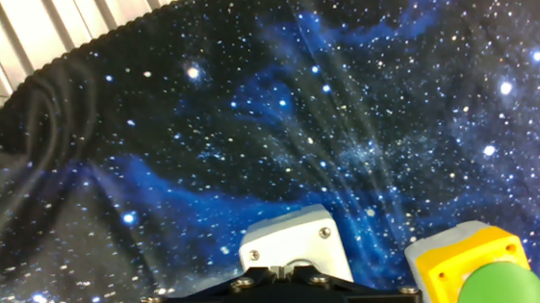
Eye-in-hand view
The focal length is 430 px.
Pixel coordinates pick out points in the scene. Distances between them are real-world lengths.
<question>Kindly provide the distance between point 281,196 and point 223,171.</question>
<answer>~5.4 cm</answer>
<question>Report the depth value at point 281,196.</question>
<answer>~37.5 cm</answer>
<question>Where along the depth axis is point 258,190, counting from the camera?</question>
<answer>~37.5 cm</answer>
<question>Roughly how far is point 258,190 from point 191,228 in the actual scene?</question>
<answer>~6.7 cm</answer>
